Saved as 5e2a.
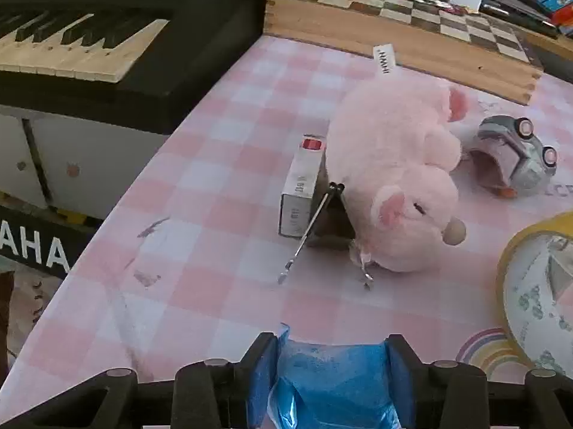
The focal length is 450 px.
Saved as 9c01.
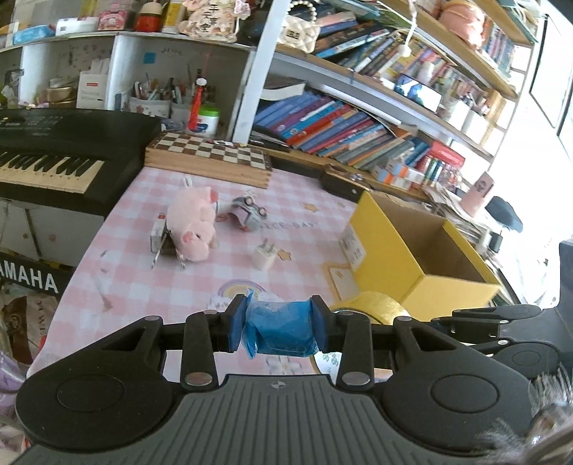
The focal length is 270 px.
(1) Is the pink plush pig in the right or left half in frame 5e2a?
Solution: right
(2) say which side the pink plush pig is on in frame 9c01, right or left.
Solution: left
